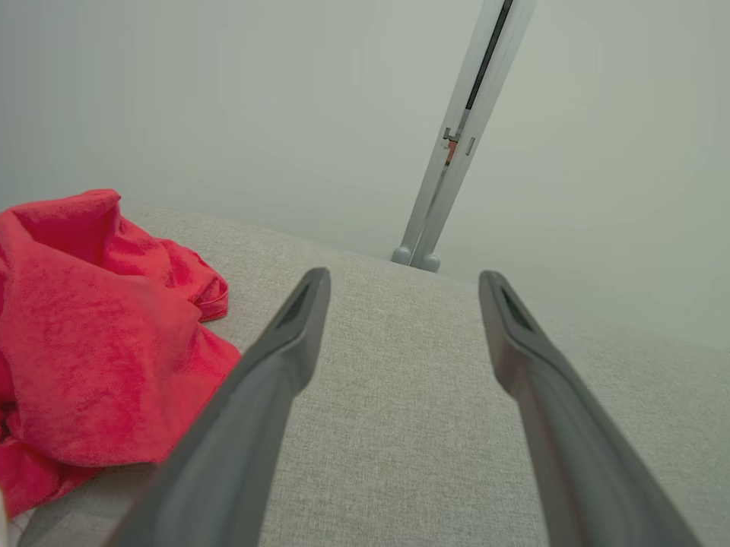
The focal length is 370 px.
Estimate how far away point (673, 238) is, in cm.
83.1
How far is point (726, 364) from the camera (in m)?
0.529
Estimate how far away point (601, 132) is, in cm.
71.2
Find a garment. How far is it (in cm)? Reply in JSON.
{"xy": [50, 334], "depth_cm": 15.0}
